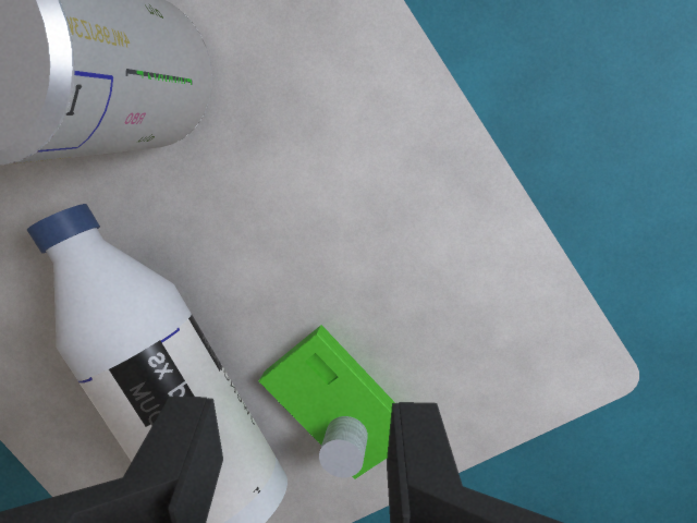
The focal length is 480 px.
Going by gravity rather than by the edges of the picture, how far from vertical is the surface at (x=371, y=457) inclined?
approx. 90 deg
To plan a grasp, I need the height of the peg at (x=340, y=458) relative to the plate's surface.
approx. 2 cm
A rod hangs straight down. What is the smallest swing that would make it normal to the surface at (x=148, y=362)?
approx. 41 deg
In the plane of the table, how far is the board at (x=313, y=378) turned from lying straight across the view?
approx. 47 deg
